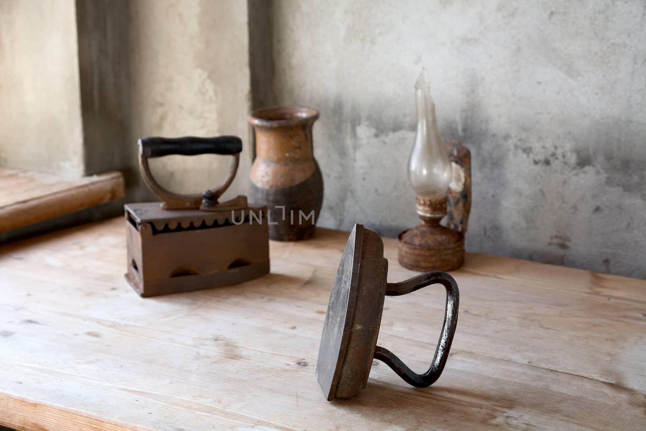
(1) What does the ceramic jug at (287, 171) measure across?
Options: 0.8 m | 0.1 m | 0.4 m | 0.2 m
Solution: 0.1 m
(2) longest dimension the ceramic jug at (287, 171)
No need to be exact.
Solution: 0.2 m.
(3) Does the box iron body at (194, 247) fit in 0.05 m of space side to side?
Options: Yes | No
Solution: No
